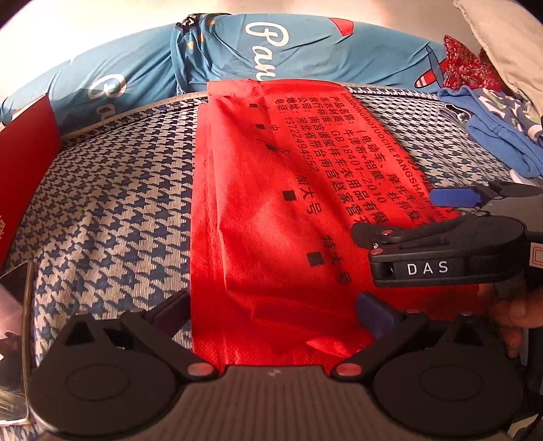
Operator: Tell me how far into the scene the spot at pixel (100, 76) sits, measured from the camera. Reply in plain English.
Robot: The spot at pixel (100, 76) lies at roughly 12.6 in from the camera.
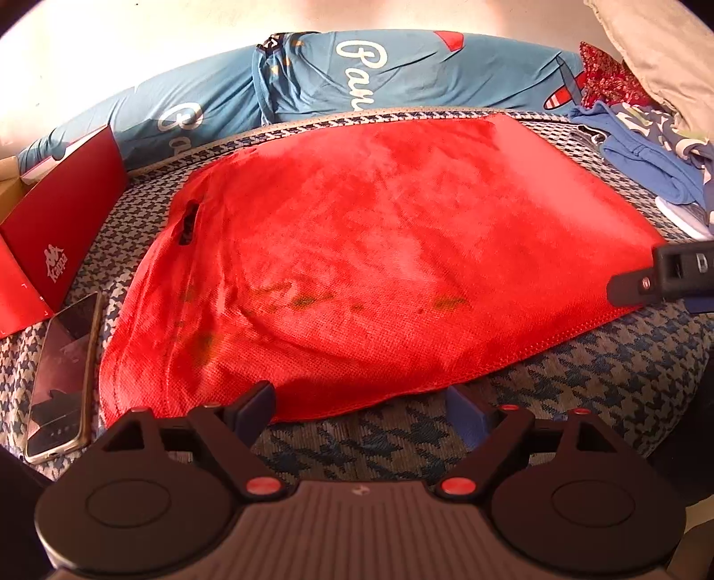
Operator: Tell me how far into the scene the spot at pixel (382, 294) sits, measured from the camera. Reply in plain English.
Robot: The spot at pixel (382, 294) lies at roughly 8.6 in from the camera.
